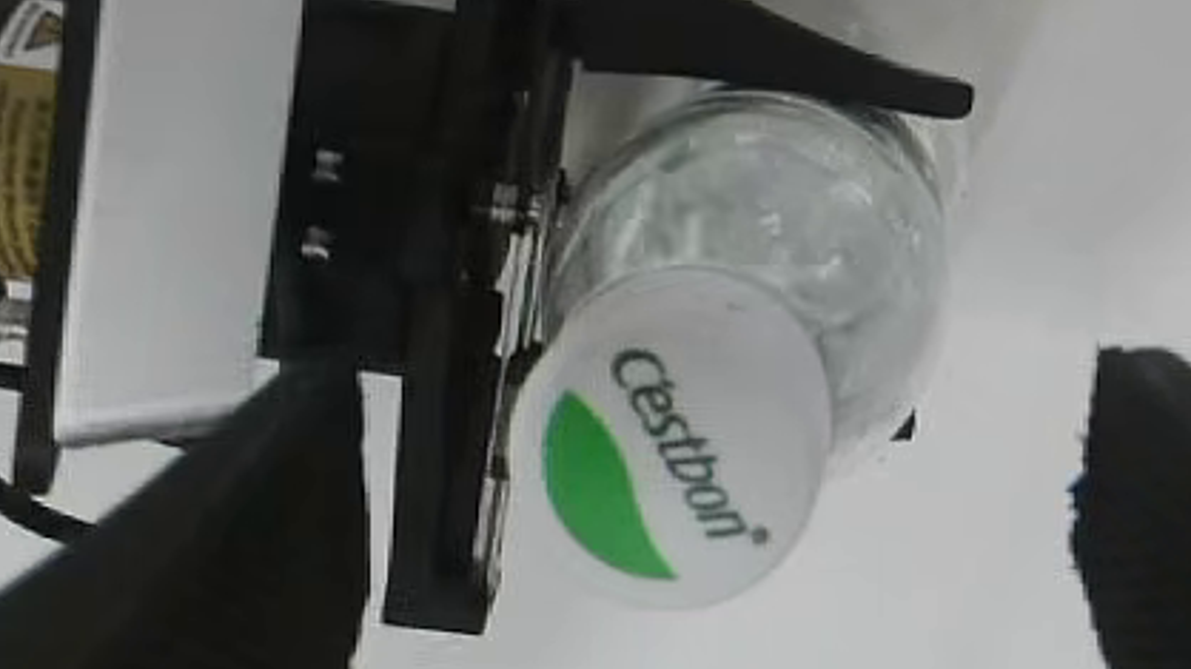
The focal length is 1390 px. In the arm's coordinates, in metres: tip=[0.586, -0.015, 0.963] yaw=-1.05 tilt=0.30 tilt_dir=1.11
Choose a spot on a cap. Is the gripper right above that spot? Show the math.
Cap: pixel (668, 436)
Spot straight below the gripper: (750, 402)
Gap right in the image ~ -0.008 m
Gap up in the image ~ -0.004 m
Image right, in the arm's axes = (cos(yaw), sin(yaw)) = (cos(-1.05), sin(-1.05)) = (0.498, -0.867)
Image up, in the arm's axes = (-sin(yaw), cos(yaw)) = (0.867, 0.498)
Move = gap right * image right + gap up * image up = -0.008 * (0.498, -0.867) + (-0.004) * (0.867, 0.498) = (-0.007, 0.005) m
Target = tip + move = (0.586, -0.015) + (-0.007, 0.005) = (0.579, -0.010) m
Length of the move = sqrt((-0.007)**2 + 0.005**2) = 0.009 m
Lined up (within 0.02 m)? 0.009 < 0.02, so yes
